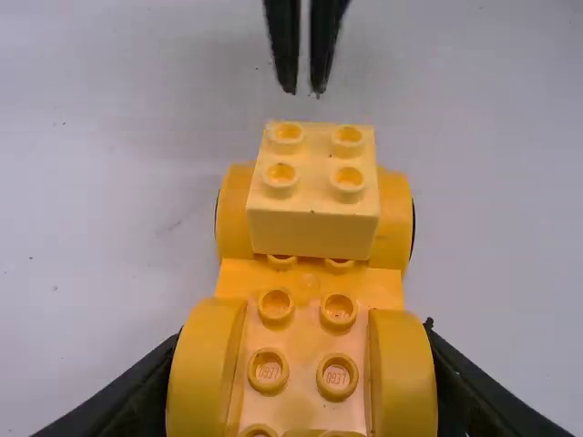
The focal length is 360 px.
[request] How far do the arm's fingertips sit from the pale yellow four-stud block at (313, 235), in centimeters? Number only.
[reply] 3.2
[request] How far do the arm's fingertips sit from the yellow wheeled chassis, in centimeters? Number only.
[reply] 2.9
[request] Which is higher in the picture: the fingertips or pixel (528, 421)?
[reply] the fingertips
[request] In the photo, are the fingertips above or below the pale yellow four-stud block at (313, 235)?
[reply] below
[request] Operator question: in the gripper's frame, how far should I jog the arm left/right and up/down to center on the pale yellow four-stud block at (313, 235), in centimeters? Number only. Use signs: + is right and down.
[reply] [0.3, -3.0]
